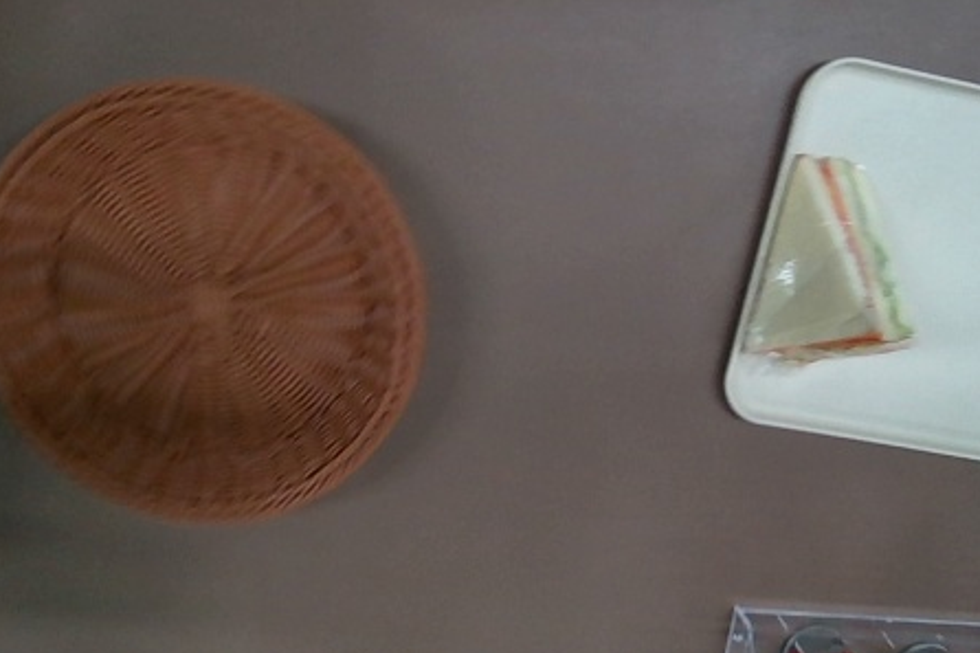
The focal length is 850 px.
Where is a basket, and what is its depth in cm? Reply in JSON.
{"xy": [196, 300], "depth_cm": 58.2}
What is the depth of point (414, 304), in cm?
56.1
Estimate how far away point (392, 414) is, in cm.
56.7
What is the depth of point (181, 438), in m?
0.595
